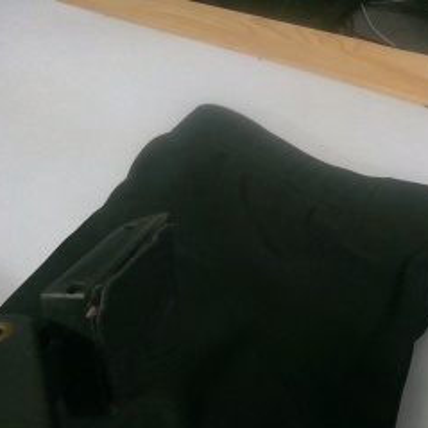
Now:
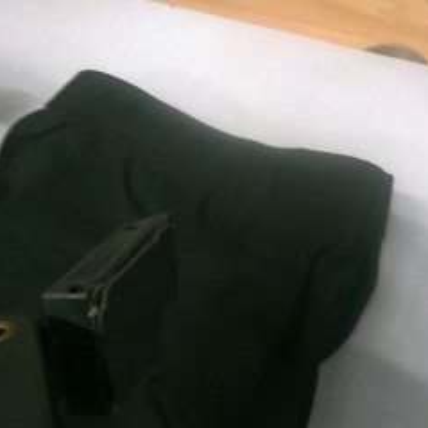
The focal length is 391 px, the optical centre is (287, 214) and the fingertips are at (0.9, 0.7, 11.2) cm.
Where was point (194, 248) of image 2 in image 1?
[303, 248]
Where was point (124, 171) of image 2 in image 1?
[242, 184]
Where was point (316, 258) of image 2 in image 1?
[406, 262]
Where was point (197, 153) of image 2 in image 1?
[303, 175]
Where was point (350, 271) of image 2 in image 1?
out of view
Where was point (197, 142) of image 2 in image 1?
[303, 167]
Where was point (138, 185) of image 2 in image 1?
[253, 197]
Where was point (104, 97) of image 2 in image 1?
[221, 123]
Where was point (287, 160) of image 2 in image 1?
[378, 185]
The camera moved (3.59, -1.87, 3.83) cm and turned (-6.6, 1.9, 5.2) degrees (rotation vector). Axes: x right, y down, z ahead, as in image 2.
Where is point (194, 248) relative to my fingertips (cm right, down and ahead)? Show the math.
Match in image 1: (303, 248)
Lens distortion: small
Corrected for the turn = (303, 248) rotated by (6.6, -1.9, -5.2) degrees = (291, 202)
Parallax in x = 291 - 194 = 97 px
Pixels from centre = 291 - 287 = 4 px
Depth = (focal length · move right - pixels from centre · move ahead) / parallax = (391 · 3.59 - 4 · 3.83) / 97 = (1403.69 - 15.32) / 97 = 1388.37 / 97 = 14.3 cm
Right of the camera = (x - centre x) · depth / focal length = (194 - 287) · 14.3 / 391 = -3.4 cm
Down from the camera = (y - centre y) · depth / focal length = (248 - 214) · 14.3 / 391 = 1.2 cm
Offset = (right, down, depth) - fingertips = (-3.4, 1.2, 14.3) - (0.9, 0.7, 11.2) = (-4.3, 0.5, 3.1) cm
Would the fingertips close on that exact spot? no
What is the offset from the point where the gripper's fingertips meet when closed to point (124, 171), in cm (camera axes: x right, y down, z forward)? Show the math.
Match in image 1: (242, 184)
Lens distortion: small
Corrected for the turn = (242, 184) rotated by (6.6, -1.9, -5.2) degrees = (223, 143)
Parallax in x = 223 - 124 = 99 px
Pixels from centre = 223 - 287 = -64 px
Depth = (focal length · move right - pixels from centre · move ahead) / parallax = (391 · 3.59 - (-64) · 3.83) / 99 = (1403.69 - (-245.12)) / 99 = 1648.81 / 99 = 16.7 cm
Right of the camera = (x - centre x) · depth / focal length = (124 - 287) · 16.7 / 391 = -7.0 cm
Down from the camera = (y - centre y) · depth / focal length = (171 - 214) · 16.7 / 391 = -1.8 cm
Offset = (right, down, depth) - fingertips = (-7.0, -1.8, 16.7) - (0.9, 0.7, 11.2) = (-7.9, -2.5, 5.5) cm
Would the fingertips close on that exact spot? no
